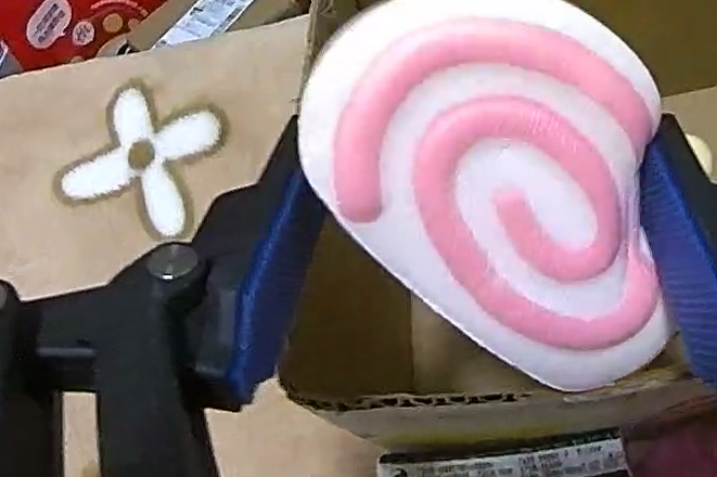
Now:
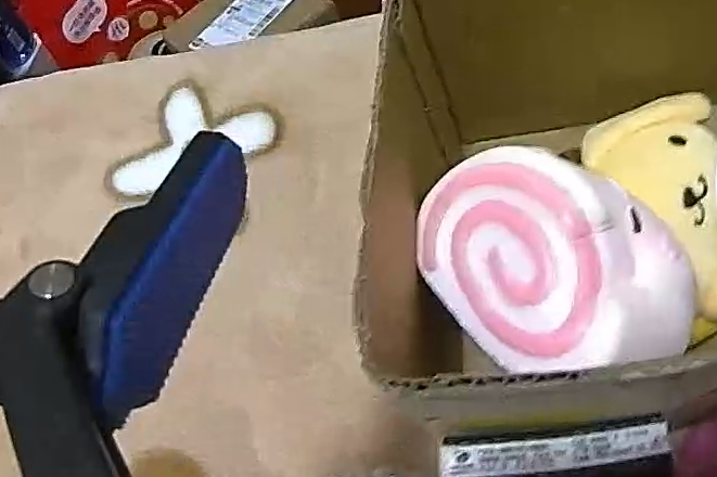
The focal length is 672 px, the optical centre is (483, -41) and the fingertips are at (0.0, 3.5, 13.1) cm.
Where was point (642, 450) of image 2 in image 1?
[596, 468]
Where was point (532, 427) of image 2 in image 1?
[475, 444]
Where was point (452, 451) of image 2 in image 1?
[390, 470]
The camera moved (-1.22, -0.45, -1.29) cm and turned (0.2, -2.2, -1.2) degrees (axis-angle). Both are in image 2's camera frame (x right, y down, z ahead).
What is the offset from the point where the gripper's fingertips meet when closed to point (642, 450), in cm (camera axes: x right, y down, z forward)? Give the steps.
Match in image 1: (596, 468)
Lens distortion: too large to triangulate
Depth ≈ 14.4 cm
Right of the camera ≈ 4.4 cm
Down from the camera ≈ 13.5 cm
From the fingertips = (right, down, depth) - fingertips = (4.4, 13.5, 14.4) - (0.0, 3.5, 13.1) = (4.4, 10.0, 1.3) cm
If I closed now, would that point be between the fingertips? no
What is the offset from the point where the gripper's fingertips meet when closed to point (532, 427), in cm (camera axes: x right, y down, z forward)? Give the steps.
Match in image 1: (475, 444)
Lens distortion: too large to triangulate
Depth ≈ 15.1 cm
Right of the camera ≈ 1.4 cm
Down from the camera ≈ 12.9 cm
From the fingertips = (right, down, depth) - fingertips = (1.4, 12.9, 15.1) - (0.0, 3.5, 13.1) = (1.4, 9.4, 2.0) cm
If I closed now, would that point be between the fingertips? no
